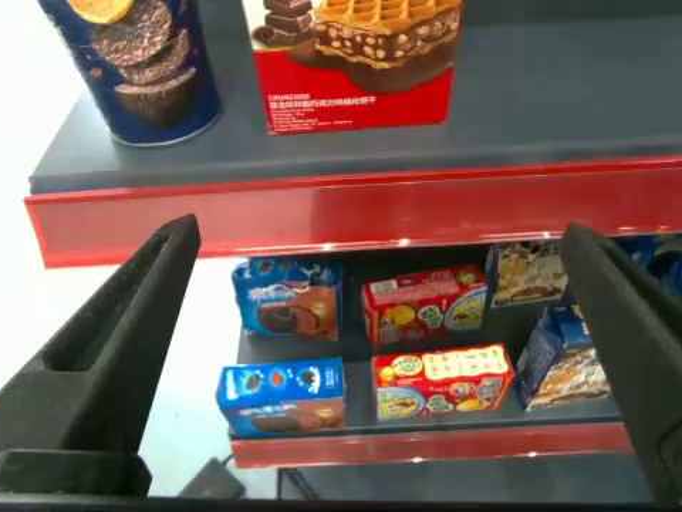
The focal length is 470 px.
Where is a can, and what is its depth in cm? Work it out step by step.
Pixel: (132, 37)
Endpoints: (83, 77), (204, 49)
Size in pixels = √((204 - 83)² + (77 - 49)²) = 124 px
True size ≈ 6.1 cm
Distance = focal length · true size / size in pixels = 470 · 6.1 / 124 = 23.1 cm
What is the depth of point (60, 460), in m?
0.065
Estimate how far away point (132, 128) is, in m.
0.246
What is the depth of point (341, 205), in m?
0.241
